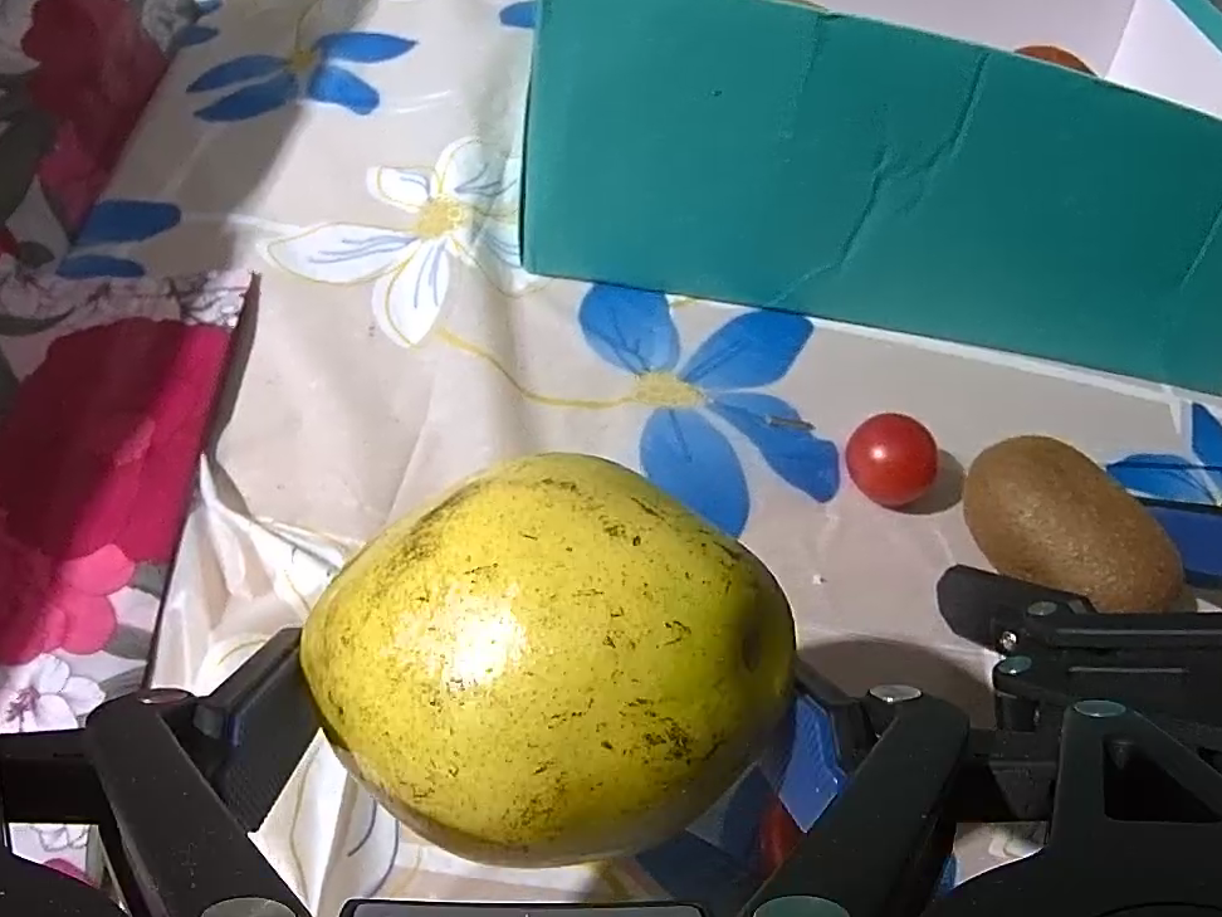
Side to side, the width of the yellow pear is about 5 centimeters.
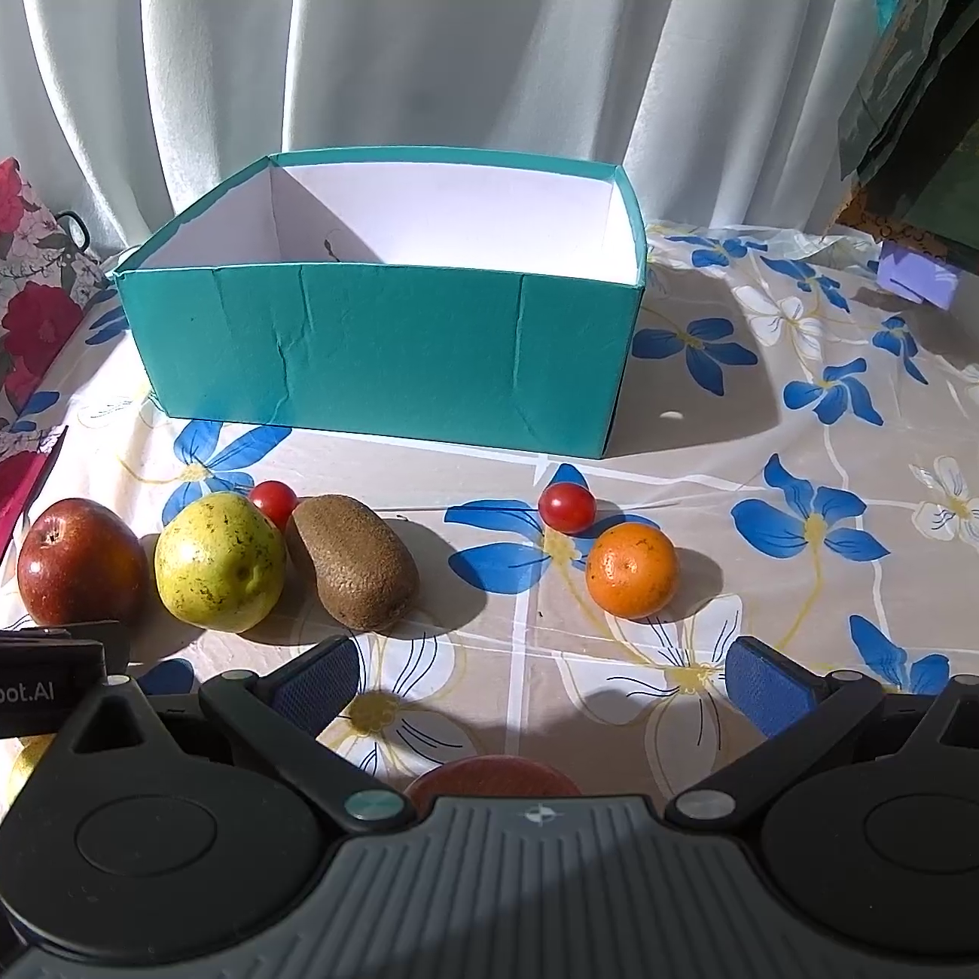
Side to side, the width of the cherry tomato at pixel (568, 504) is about 3 centimeters.
